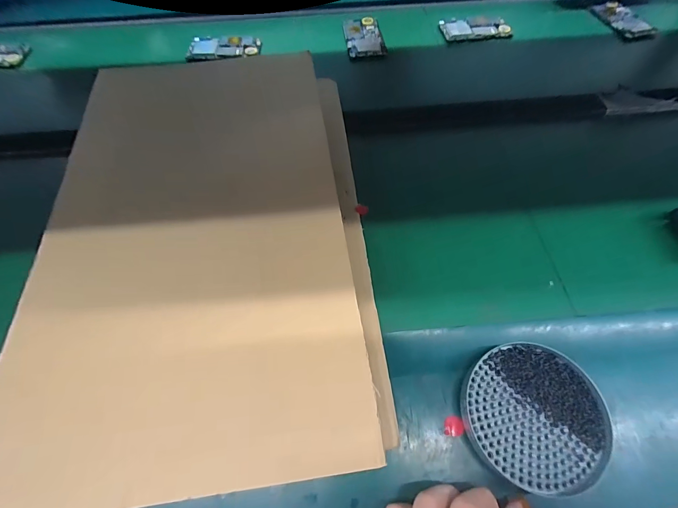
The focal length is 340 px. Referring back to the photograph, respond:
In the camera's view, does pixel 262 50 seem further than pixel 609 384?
Yes

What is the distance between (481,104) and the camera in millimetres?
635

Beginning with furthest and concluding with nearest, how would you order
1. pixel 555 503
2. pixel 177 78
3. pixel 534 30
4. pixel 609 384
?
pixel 534 30 → pixel 177 78 → pixel 609 384 → pixel 555 503

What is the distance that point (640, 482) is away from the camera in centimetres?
27.1

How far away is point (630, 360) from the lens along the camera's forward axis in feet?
1.035

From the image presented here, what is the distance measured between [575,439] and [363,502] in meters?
0.181

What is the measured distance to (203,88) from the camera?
429mm

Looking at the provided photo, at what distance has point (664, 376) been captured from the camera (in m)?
0.311

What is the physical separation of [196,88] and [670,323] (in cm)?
58.8

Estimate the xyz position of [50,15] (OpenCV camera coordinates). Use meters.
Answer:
(-0.610, -0.505, 0.711)

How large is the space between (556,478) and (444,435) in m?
0.087

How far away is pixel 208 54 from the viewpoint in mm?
575

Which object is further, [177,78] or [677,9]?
[677,9]

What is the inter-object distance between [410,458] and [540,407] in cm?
11.9

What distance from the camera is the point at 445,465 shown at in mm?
280

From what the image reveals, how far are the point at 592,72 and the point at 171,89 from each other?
0.842 m

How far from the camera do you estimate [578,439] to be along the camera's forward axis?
0.907 ft

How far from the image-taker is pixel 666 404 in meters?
0.300

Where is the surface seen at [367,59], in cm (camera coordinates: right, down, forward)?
(5.1, -34.2, 59.2)

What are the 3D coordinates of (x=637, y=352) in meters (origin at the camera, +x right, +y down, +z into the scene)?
(0.284, 0.093, 0.320)

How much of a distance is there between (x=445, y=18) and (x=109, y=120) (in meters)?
0.601

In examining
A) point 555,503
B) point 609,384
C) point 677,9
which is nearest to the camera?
point 555,503

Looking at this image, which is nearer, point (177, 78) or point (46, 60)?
point (177, 78)
